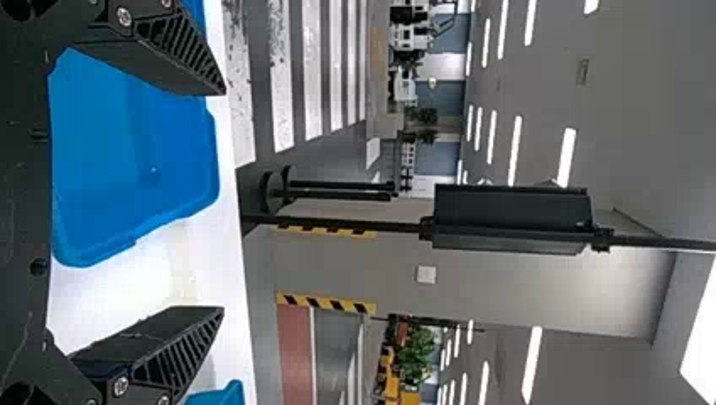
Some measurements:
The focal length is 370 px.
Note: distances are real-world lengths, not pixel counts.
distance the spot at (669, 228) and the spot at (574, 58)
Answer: 254 cm
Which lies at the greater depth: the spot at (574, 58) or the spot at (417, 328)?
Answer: the spot at (417, 328)
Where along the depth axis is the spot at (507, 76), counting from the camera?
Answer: 727 cm
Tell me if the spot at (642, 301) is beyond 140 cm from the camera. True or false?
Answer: true
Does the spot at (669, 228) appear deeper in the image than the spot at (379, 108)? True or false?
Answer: false
